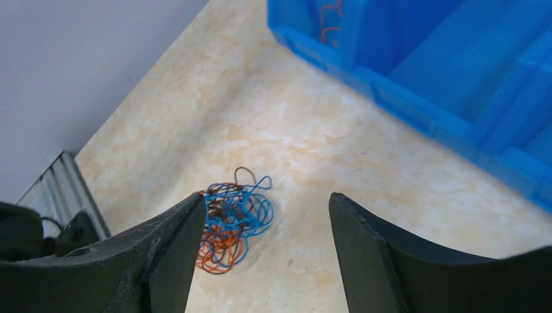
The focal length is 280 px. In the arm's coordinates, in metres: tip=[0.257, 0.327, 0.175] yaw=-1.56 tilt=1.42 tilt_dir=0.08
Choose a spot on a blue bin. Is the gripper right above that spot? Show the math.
Blue bin: pixel (447, 60)
Where the gripper would land: (340, 256)
Offset right in the picture ≈ 0.148 m
Offset up in the picture ≈ 0.193 m
Picture right, in the arm's axes = (cos(yaw), sin(yaw)) = (cos(-1.56), sin(-1.56)) = (0.011, -1.000)
Picture up, in the arm's axes = (-sin(yaw), cos(yaw)) = (1.000, 0.011)
Move = offset right · picture right + offset up · picture up = 0.148 · (0.011, -1.000) + 0.193 · (1.000, 0.011) = (0.195, -0.146) m
Goal = tip + move = (0.257, 0.327) + (0.195, -0.146) = (0.452, 0.181) m
Distance to move = √(0.195² + (-0.146)²) = 0.244 m
Lined up (within 0.02 m)? 0.244 ≥ 0.02, so no
